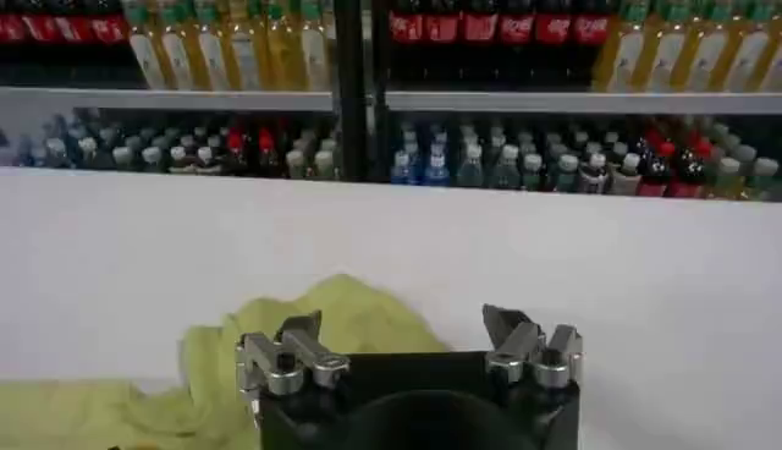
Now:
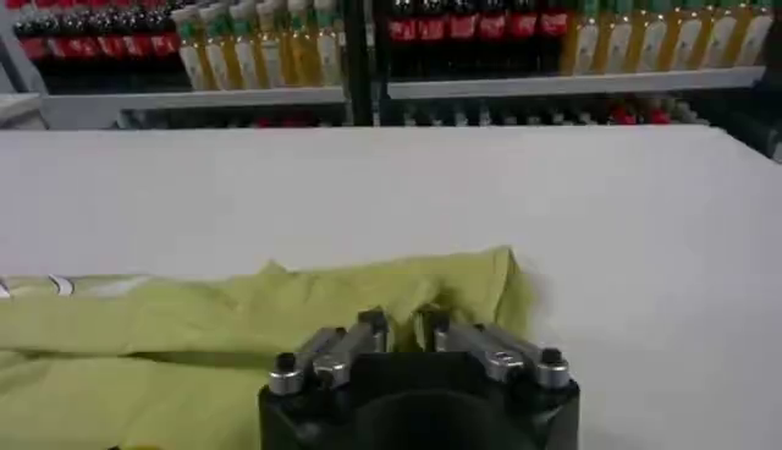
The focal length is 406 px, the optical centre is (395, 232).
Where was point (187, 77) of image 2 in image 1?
[140, 72]
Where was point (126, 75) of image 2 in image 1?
[64, 65]
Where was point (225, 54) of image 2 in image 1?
[187, 46]
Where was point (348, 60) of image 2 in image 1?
[339, 62]
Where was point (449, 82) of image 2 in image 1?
[460, 94]
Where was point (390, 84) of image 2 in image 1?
[388, 93]
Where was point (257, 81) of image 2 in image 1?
[227, 80]
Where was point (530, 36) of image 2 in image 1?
[561, 43]
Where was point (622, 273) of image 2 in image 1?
out of view
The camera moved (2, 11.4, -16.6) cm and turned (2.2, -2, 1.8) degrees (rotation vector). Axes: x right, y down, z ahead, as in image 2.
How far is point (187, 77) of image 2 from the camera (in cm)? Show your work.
Match in image 1: (140, 72)
Lens distortion: small
With the camera's turn undone = (140, 72) rotated by (-2.2, 2, -1.8) degrees = (158, 100)
Shift in x = 158 - 187 = -29 px
Pixels from centre = 158 - 395 = -237 px
Depth = (focal length × move right - pixels from centre × move ahead) / shift = (406 × 2 - (-237) × (-16.6)) / (-29) = (812 - 3934.2) / (-29) = -3122.2 / (-29) = 107.7 cm
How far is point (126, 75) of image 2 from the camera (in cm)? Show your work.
Match in image 1: (64, 65)
Lens distortion: small
With the camera's turn undone = (64, 65) rotated by (-2.2, 2, -1.8) degrees = (87, 97)
Shift in x = 87 - 126 = -39 px
Pixels from centre = 87 - 395 = -308 px
Depth = (focal length × move right - pixels from centre × move ahead) / shift = (406 × 2 - (-308) × (-16.6)) / (-39) = (812 - 5112.8) / (-39) = -4300.8 / (-39) = 110.3 cm
